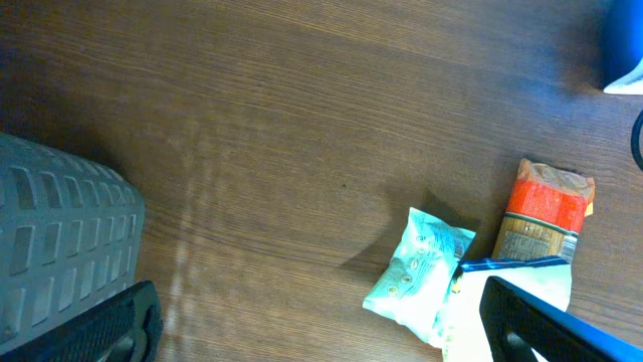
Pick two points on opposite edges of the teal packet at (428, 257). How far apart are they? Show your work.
True size ≈ 11.7 cm
Edge pixels: (402, 323), (443, 221)
Size in the image = sqrt((443 - 402)^2 + (323 - 221)^2) = 110 px
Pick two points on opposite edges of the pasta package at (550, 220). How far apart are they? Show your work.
True size ≈ 8.1 cm
Edge pixels: (508, 207), (580, 229)
Size in the image = sqrt((580 - 508)^2 + (229 - 207)^2) = 75 px
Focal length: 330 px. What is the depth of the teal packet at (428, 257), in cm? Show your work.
Depth = focal length * true size / size in the image = 330 * 11.7 / 110 = 35.1 cm
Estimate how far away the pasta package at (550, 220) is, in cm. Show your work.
Depth = focal length * true size / size in the image = 330 * 8.1 / 75 = 35.6 cm
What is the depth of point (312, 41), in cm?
38.8
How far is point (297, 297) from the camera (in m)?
0.369
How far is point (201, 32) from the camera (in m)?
0.381
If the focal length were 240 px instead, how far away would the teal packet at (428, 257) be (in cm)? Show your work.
Depth = focal length * true size / size in the image = 240 * 11.7 / 110 = 25.5 cm
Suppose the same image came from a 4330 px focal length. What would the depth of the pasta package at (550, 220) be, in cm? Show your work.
Depth = focal length * true size / size in the image = 4330 * 8.1 / 75 = 467.6 cm
